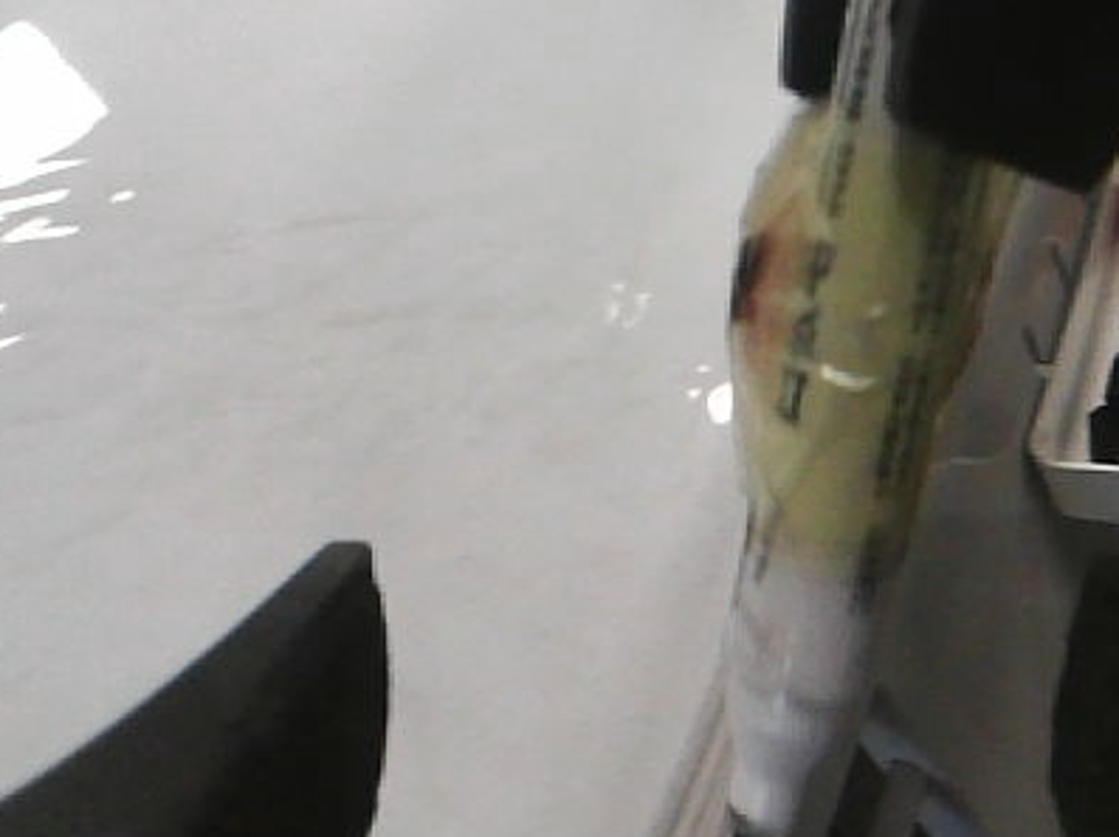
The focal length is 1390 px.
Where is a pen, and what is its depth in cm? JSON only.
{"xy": [872, 221], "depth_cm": 12.3}
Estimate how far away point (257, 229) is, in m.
0.249
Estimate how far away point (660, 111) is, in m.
0.296
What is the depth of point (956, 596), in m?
0.387
